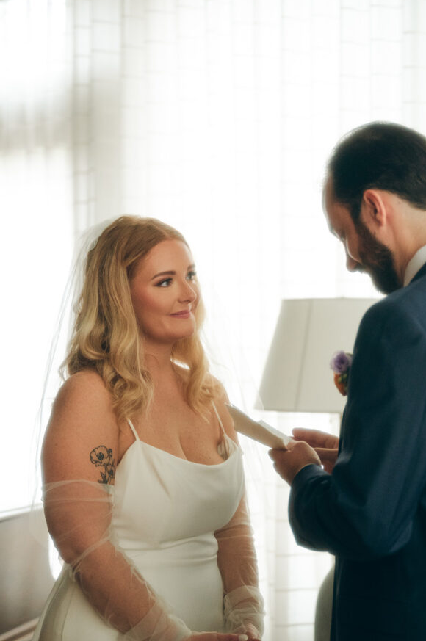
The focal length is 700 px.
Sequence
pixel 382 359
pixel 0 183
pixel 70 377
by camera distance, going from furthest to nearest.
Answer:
pixel 0 183 → pixel 70 377 → pixel 382 359

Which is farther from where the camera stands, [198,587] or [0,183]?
[0,183]

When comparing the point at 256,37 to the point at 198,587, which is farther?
the point at 256,37

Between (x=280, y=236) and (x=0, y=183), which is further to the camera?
(x=0, y=183)

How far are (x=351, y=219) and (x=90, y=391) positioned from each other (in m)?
0.71

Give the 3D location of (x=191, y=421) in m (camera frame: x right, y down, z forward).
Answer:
(-0.06, 0.26, 1.82)

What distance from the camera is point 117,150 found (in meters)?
3.15

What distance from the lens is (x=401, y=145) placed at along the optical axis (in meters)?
1.33

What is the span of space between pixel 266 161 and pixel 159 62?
69 centimetres

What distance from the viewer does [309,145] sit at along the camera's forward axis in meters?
2.88

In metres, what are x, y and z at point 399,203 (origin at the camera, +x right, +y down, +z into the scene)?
(0.36, -0.22, 1.33)

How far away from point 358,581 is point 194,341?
856 millimetres

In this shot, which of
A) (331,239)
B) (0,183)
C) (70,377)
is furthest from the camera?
(0,183)

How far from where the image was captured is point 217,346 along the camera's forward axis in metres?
2.04

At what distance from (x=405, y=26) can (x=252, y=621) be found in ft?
7.53

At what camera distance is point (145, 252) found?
1784 mm

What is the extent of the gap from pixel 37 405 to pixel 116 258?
171 centimetres

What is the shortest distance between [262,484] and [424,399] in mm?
953

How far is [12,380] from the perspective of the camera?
3369 millimetres

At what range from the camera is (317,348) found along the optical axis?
209 cm

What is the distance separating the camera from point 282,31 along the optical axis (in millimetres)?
2901

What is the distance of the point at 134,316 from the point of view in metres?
1.77

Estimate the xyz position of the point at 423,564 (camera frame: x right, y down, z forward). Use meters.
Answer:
(0.37, 0.43, 1.22)
